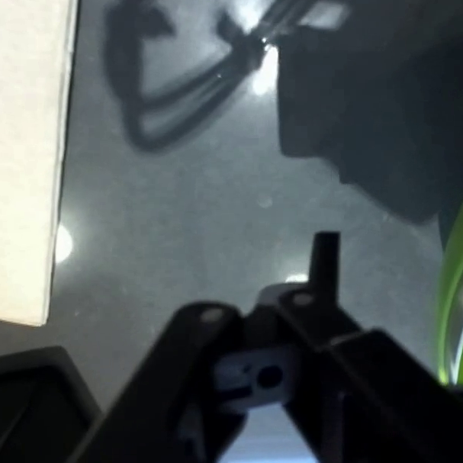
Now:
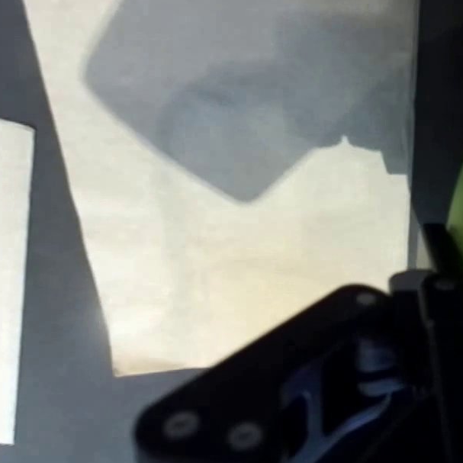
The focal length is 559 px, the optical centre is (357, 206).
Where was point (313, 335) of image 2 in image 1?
on the gripper
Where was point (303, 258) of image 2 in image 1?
out of view
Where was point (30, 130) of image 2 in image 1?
out of view
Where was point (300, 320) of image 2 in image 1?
on the gripper
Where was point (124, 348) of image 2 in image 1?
out of view
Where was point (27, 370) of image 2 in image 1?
out of view
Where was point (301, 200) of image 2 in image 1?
out of view
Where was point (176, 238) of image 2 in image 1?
out of view
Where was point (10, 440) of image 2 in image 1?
out of view
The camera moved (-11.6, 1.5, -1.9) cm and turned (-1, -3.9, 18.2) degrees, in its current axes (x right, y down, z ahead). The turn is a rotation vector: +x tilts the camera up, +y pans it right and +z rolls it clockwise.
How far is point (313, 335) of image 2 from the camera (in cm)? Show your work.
In image 1: it moves with the camera, so can't triangulate
Depth ≈ 10.7 cm
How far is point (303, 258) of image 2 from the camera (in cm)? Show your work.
In image 1: out of view, so can't triangulate
Depth ≈ 24.0 cm
